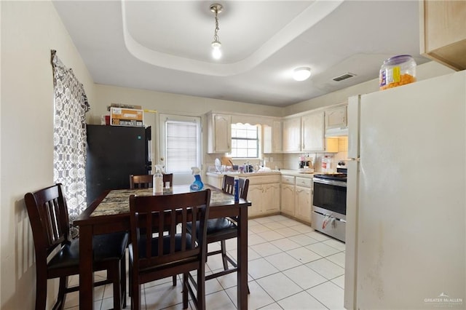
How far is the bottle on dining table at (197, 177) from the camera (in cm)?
198.6
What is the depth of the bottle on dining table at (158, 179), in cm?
191.6
